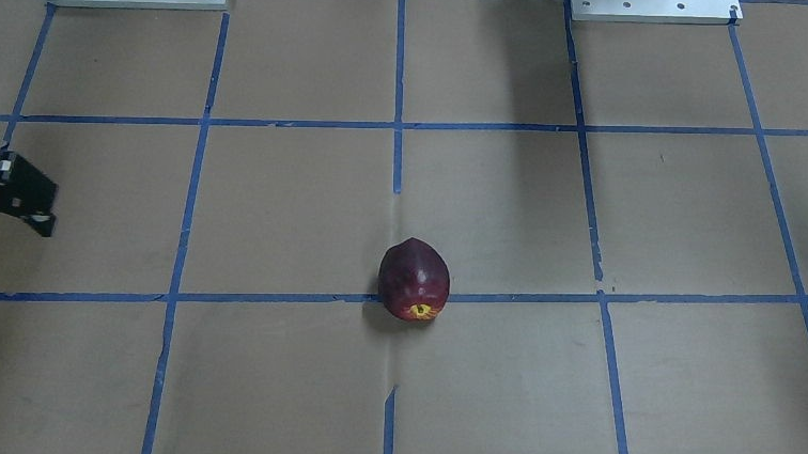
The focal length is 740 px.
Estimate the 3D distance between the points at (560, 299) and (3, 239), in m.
0.651
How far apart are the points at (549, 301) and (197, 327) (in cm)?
39.8
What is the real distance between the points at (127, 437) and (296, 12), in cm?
59.2
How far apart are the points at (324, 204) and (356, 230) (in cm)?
5.2
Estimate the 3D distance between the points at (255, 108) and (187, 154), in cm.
10.6
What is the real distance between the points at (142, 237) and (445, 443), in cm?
42.4
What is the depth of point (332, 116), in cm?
97.4
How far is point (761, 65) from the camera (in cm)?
104.9
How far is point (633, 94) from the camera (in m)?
1.015
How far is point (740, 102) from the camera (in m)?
1.020
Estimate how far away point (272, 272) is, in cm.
86.3
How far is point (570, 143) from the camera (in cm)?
97.0
